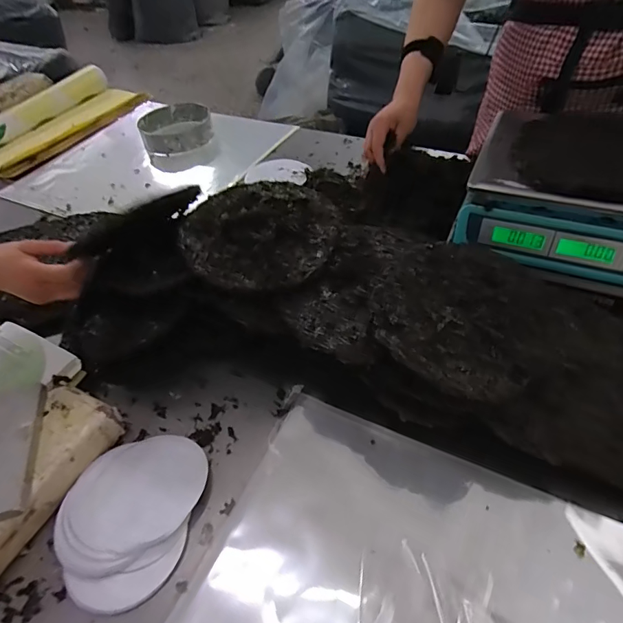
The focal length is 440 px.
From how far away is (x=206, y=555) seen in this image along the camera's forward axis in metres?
0.45

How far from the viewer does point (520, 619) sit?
38.2 centimetres

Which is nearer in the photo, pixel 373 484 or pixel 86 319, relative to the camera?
pixel 373 484

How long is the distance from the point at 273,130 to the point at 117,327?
30.52 inches

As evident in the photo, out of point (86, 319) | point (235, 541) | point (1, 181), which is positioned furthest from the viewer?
point (1, 181)

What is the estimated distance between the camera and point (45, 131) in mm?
1161

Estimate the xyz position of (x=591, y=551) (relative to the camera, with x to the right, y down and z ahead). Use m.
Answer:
(0.268, 0.229, 0.419)

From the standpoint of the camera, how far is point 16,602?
1.434 feet

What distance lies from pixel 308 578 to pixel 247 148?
3.332 ft

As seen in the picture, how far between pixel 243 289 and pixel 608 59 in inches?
26.11

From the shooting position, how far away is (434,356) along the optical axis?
423 millimetres

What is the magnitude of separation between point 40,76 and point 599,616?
1.70 metres

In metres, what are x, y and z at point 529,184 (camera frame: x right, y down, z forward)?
(0.274, -0.160, 0.551)

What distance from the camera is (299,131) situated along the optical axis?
104.4 cm

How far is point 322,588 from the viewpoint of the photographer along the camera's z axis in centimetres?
42.5

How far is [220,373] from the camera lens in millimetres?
593

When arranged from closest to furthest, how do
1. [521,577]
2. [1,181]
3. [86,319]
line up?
[521,577], [86,319], [1,181]

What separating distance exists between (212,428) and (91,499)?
0.487 ft

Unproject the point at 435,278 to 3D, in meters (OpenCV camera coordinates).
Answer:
(0.136, -0.037, 0.480)

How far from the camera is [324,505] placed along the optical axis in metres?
0.48

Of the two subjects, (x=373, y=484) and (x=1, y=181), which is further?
(x=1, y=181)

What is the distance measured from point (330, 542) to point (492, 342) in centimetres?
26.2
